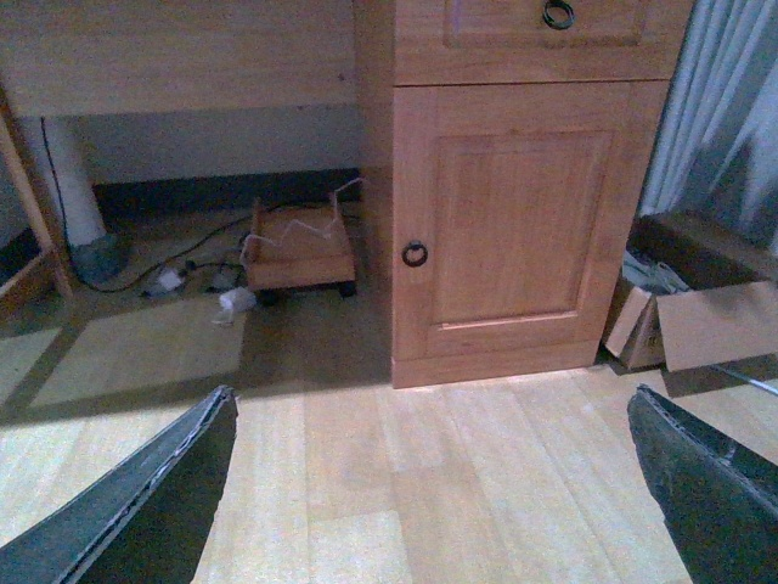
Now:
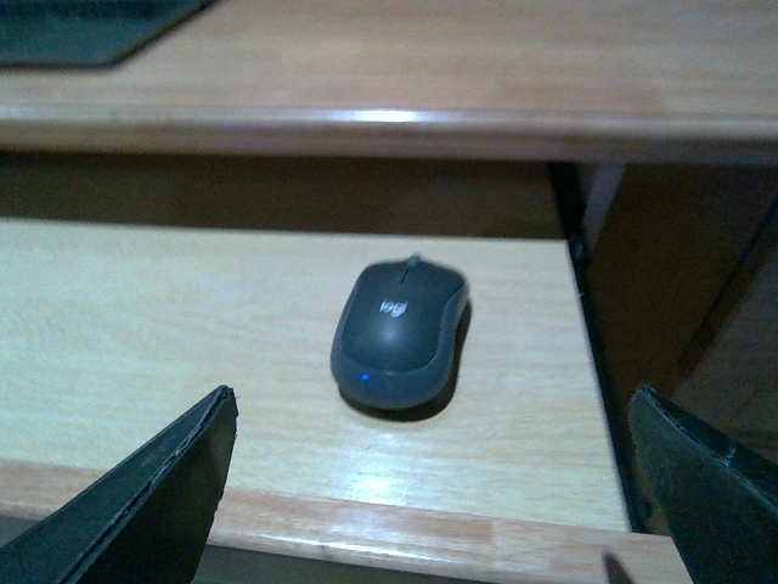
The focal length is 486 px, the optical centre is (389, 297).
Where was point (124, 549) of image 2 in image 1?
on the gripper
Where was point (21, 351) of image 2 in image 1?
out of view
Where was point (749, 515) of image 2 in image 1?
on the gripper
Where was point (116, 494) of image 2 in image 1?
on the gripper
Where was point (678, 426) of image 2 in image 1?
on the gripper
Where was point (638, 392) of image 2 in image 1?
on the gripper
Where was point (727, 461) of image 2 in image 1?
on the gripper
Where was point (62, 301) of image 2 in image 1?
out of view
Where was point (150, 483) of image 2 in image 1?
on the gripper
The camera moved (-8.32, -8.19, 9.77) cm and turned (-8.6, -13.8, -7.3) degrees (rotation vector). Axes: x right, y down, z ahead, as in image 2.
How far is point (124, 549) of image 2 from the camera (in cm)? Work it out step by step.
Match in image 1: it moves with the camera, so can't triangulate
Depth by eye ≈ 6.6 cm
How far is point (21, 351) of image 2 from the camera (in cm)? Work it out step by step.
Match in image 1: out of view, so can't triangulate
Depth by eye ≈ 27.1 cm
